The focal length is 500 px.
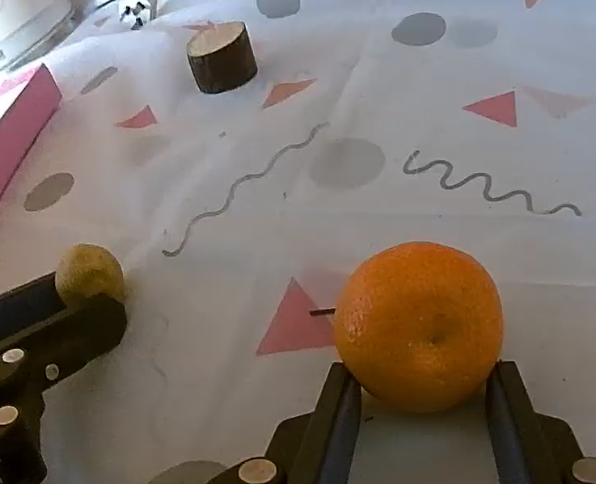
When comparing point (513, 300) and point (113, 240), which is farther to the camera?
point (113, 240)

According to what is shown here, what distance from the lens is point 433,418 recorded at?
116 millimetres

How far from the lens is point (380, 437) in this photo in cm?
11.7

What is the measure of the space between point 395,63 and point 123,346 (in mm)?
180

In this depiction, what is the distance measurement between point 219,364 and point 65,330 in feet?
0.17

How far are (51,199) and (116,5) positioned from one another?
0.34 m

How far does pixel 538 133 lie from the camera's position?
177 mm

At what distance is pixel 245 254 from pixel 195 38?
15.2 cm

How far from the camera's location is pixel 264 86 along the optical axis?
0.25m

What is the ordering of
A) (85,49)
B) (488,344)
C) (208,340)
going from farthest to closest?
(85,49)
(208,340)
(488,344)

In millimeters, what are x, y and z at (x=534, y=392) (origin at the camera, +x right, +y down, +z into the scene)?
(59, 39, 112)

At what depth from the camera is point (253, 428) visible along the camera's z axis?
0.420 ft

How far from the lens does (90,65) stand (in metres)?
0.34

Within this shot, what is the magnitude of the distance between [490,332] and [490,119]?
0.12 meters

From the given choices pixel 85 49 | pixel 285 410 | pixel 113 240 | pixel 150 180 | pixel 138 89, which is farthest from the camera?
pixel 85 49

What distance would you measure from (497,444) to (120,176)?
0.649ft

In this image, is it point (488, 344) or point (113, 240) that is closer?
point (488, 344)

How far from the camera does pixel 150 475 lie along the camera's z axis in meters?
0.13

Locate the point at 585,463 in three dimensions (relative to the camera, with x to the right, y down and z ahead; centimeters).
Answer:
(4.8, 4.0, 7.0)

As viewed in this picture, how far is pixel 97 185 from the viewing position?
8.98 inches

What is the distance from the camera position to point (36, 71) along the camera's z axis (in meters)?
0.29

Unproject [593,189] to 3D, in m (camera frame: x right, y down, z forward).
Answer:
(0.102, -0.019, 0.150)
